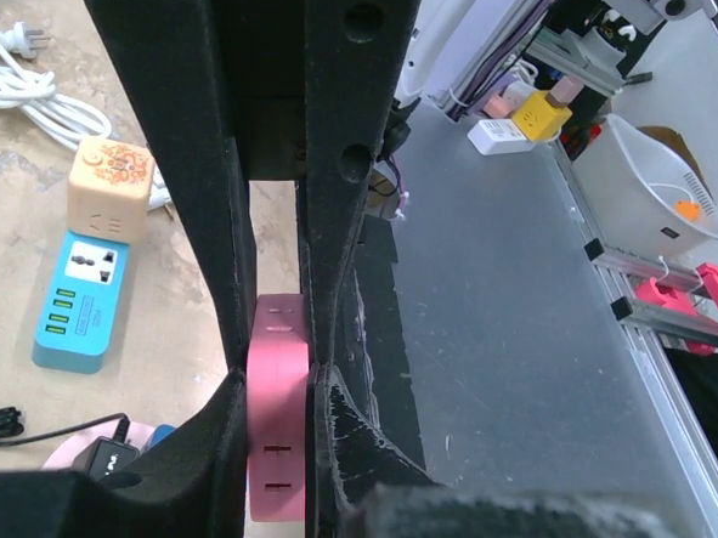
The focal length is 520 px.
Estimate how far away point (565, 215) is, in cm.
87.6
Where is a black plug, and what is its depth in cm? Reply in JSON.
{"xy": [109, 454], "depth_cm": 28.8}
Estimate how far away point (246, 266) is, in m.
0.135
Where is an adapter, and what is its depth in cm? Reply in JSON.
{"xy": [82, 300], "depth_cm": 38.3}
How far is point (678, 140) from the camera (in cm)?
244.0
